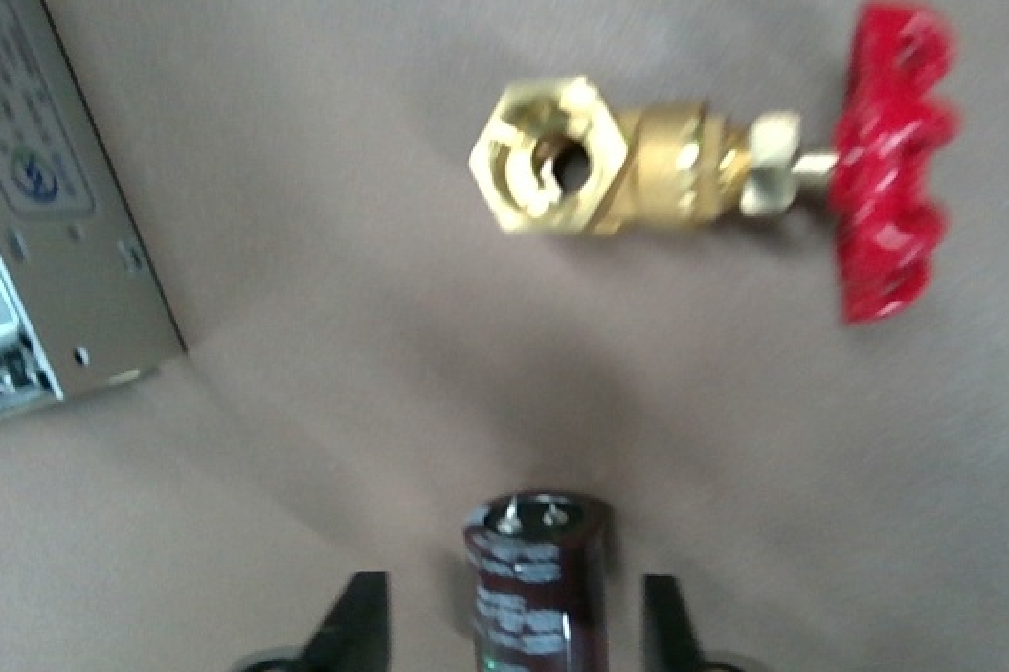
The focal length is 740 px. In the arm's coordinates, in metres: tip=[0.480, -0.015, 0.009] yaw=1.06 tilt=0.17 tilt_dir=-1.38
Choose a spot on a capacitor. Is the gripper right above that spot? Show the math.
Capacitor: pixel (538, 640)
Spot straight below the gripper: (512, 636)
Gap right in the image ≈ 0.009 m
Gap up in the image ≈ 0.009 m
Image right, in the arm's axes = (cos(yaw), sin(yaw)) = (cos(1.06), sin(1.06)) = (0.489, 0.872)
Image up, in the arm's axes = (-sin(yaw), cos(yaw)) = (-0.872, 0.489)
Move = gap right × image right + gap up × image up = 0.009 × (0.489, 0.872) + 0.009 × (-0.872, 0.489) = (-0.003, 0.012) m
Target = tip + move = (0.480, -0.015) + (-0.003, 0.012) = (0.477, -0.003) m
Length of the move = √((-0.003)² + 0.012²) = 0.012 m
Lined up (within 0.02 m)? 0.012 < 0.02, so yes
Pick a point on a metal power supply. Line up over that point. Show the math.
Metal power supply: pixel (20, 177)
Spot straight below the gripper: (512, 636)
Gap right in the image ≈ -0.094 m
Gap up in the image ≈ 0.102 m
Image right, in the arm's axes = (cos(yaw), sin(yaw)) = (cos(1.06), sin(1.06)) = (0.489, 0.872)
Image up, in the arm's axes = (-sin(yaw), cos(yaw)) = (-0.872, 0.489)
Move = gap right × image right + gap up × image up = -0.094 × (0.489, 0.872) + 0.102 × (-0.872, 0.489) = (-0.135, -0.032) m
Target = tip + move = (0.480, -0.015) + (-0.135, -0.032) = (0.345, -0.047) m
Length of the move = √((-0.135)² + (-0.032)²) = 0.139 m
Lined up already (within 0.02 m)? 0.139 ≥ 0.02, so no
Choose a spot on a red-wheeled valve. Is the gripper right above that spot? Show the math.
Red-wheeled valve: pixel (707, 177)
Spot straight below the gripper: (512, 636)
Gap right in the image ≈ 0.039 m
Gap up in the image ≈ 0.098 m
Image right, in the arm's axes = (cos(yaw), sin(yaw)) = (cos(1.06), sin(1.06)) = (0.489, 0.872)
Image up, in the arm's axes = (-sin(yaw), cos(yaw)) = (-0.872, 0.489)
Move = gap right × image right + gap up × image up = 0.039 × (0.489, 0.872) + 0.098 × (-0.872, 0.489) = (-0.066, 0.082) m
Target = tip + move = (0.480, -0.015) + (-0.066, 0.082) = (0.414, 0.067) m
Length of the move = √((-0.066)² + 0.082²) = 0.105 m
Lined up (within 0.02 m)? 0.105 ≥ 0.02, so no
